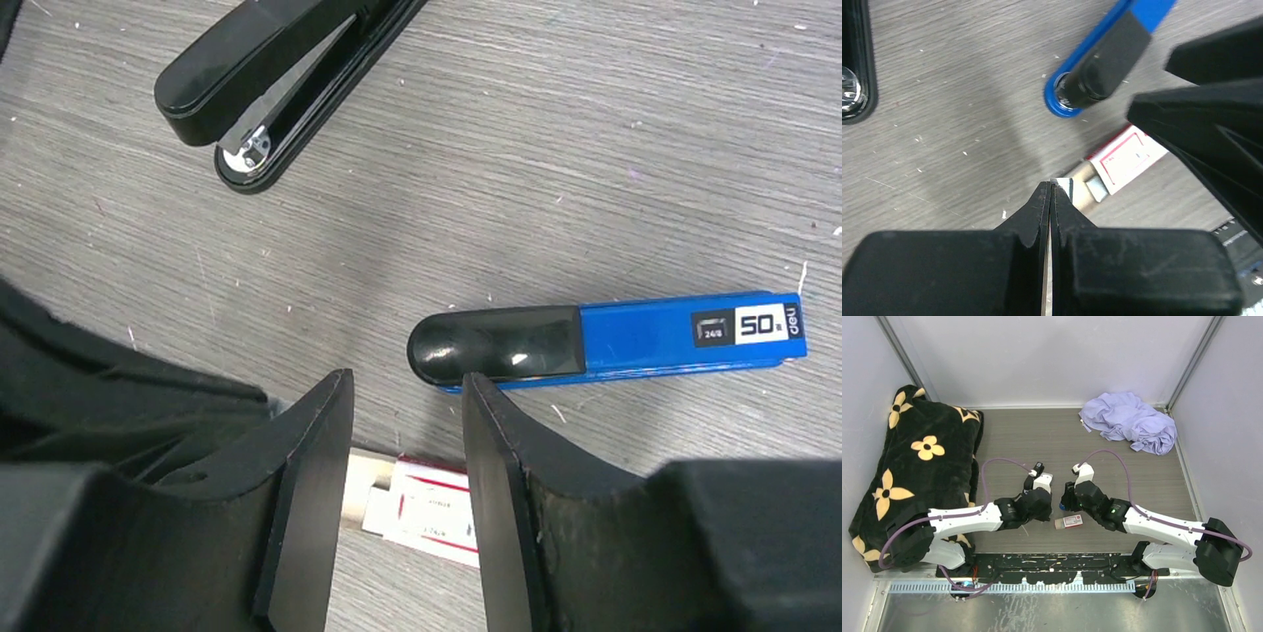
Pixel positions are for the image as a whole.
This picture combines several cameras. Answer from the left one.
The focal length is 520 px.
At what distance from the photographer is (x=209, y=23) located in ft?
0.984

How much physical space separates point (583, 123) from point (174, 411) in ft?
0.695

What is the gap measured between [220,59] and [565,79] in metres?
0.157

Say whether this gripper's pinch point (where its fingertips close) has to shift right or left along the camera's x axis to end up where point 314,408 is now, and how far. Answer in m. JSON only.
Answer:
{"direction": "left", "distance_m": 0.019}

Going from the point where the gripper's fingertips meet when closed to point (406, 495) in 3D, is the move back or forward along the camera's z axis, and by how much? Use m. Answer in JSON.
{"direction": "forward", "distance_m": 0.082}

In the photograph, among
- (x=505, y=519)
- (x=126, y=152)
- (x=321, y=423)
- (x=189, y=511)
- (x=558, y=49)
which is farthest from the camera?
(x=126, y=152)

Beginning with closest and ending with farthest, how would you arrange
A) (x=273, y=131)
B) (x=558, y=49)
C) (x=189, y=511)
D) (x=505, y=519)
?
(x=189, y=511) < (x=505, y=519) < (x=558, y=49) < (x=273, y=131)

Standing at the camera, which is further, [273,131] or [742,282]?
[273,131]

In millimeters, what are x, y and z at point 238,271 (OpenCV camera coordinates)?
(-95, -28, 280)

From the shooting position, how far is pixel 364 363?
0.257 metres

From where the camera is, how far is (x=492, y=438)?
0.094 metres

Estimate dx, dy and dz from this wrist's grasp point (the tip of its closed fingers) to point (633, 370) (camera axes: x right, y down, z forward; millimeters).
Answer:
(82, 0, 38)

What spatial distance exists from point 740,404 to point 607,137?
0.431ft

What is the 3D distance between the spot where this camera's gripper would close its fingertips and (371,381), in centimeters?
10.9

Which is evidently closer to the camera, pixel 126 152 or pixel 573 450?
pixel 573 450

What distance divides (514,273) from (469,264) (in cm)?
2.2

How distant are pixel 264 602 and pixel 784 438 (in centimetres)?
22.3

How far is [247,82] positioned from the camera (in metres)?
0.224

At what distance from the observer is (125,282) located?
0.979 ft

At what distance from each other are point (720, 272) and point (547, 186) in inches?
3.30

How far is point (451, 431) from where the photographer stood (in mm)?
244

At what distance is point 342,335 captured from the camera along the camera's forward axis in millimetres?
262

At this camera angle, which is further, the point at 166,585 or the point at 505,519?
the point at 505,519

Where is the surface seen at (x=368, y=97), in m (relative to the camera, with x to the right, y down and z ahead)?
(-0.024, -0.118, 0.270)

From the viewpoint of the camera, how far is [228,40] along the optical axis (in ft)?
0.721

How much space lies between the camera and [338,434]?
0.122 meters

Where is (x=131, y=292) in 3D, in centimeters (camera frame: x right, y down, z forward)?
(-16.4, -1.7, 29.7)
